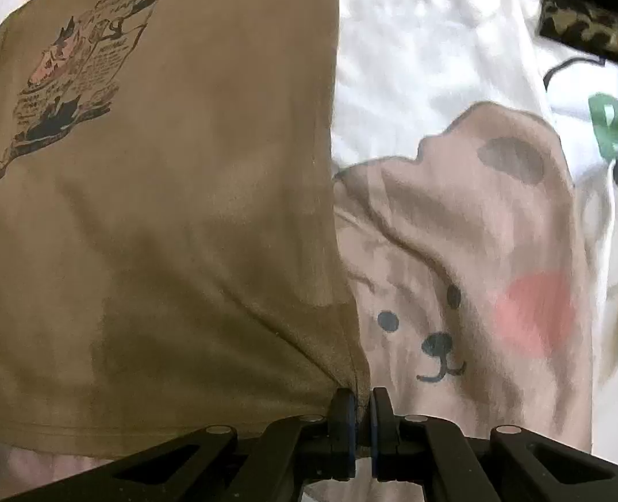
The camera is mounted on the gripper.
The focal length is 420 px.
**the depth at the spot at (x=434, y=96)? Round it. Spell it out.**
Twenty-two centimetres.

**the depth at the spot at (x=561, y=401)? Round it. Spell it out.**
Fourteen centimetres.

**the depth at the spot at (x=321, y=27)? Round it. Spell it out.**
Twenty-seven centimetres.

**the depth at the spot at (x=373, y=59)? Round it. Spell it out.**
Twenty-five centimetres.

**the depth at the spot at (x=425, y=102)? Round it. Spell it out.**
Twenty-two centimetres.

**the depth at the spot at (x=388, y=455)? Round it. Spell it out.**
Nine centimetres.

